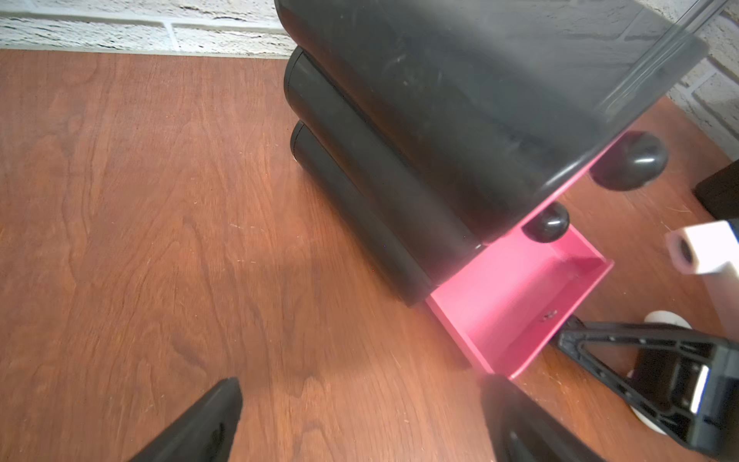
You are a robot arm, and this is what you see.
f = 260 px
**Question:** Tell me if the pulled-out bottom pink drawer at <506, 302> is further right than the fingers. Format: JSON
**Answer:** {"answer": true}

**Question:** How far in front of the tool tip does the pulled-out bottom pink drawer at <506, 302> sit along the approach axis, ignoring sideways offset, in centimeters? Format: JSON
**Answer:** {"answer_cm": 14.4}

